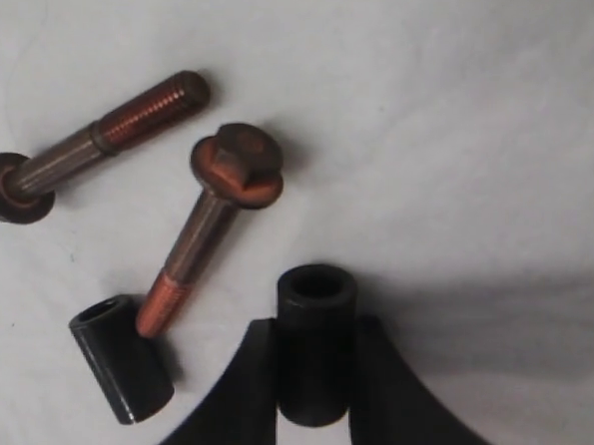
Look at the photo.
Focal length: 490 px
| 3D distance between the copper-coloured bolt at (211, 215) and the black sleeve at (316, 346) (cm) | 3 |
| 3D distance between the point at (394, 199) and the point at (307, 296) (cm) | 3 |
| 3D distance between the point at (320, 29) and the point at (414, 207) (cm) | 4 |
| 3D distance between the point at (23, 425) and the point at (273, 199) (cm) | 16 |
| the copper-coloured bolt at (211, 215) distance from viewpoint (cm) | 10 |
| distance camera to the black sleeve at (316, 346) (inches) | 4 |
